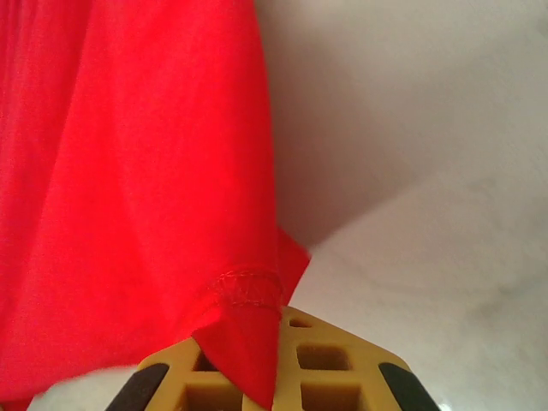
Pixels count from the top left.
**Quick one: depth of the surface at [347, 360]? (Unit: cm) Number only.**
7

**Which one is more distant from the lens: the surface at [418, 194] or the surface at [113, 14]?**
surface at [113, 14]

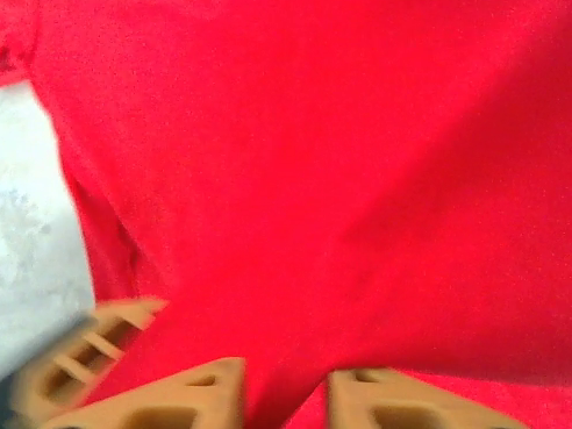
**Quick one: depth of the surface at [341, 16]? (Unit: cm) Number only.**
22

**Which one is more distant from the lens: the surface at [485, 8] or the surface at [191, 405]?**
surface at [485, 8]

